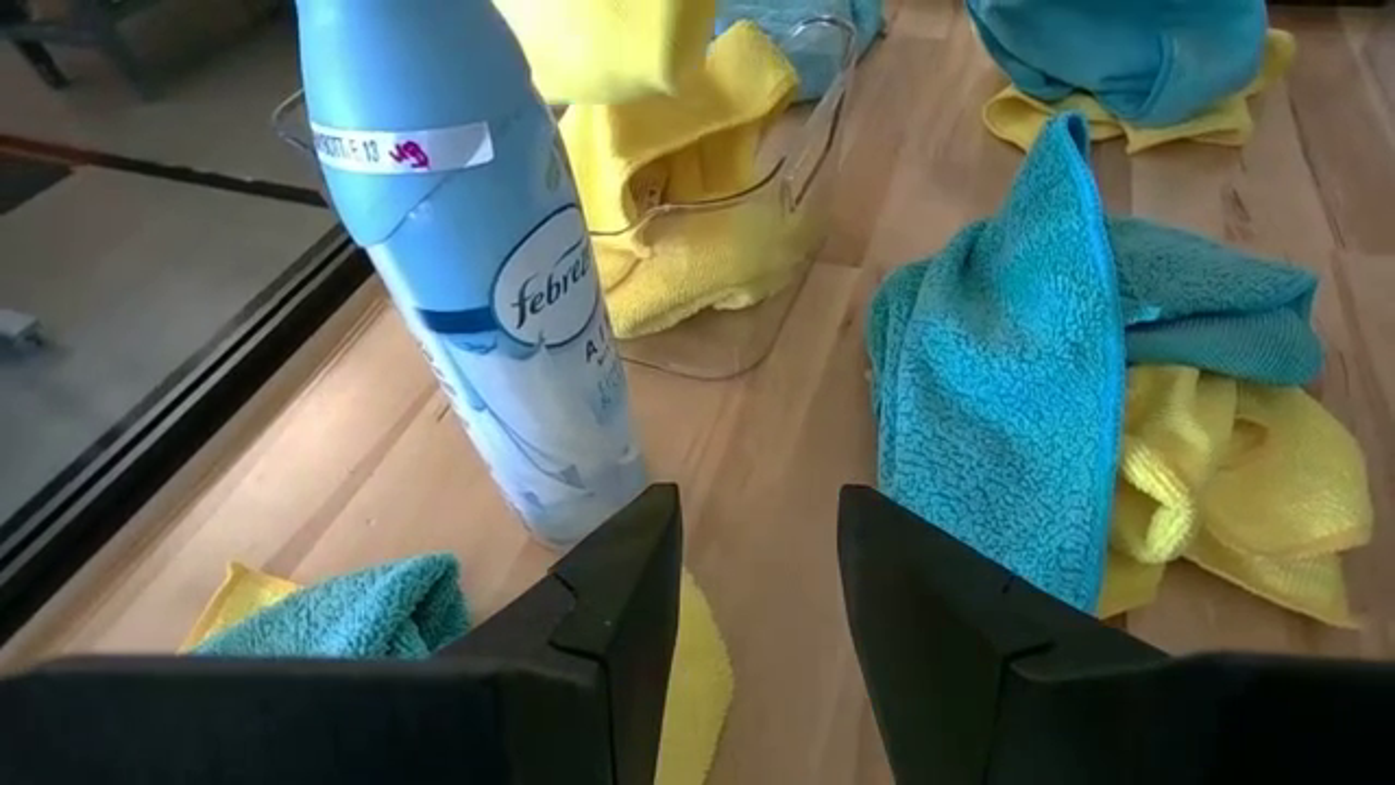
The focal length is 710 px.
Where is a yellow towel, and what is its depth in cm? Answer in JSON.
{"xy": [1014, 112], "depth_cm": 45.1}
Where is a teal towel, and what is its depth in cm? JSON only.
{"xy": [384, 611], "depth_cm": 21.4}
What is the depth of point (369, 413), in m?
0.345
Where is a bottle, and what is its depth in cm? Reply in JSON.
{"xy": [439, 145], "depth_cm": 14.9}
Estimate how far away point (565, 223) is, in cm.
18.2
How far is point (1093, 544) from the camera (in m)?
0.222
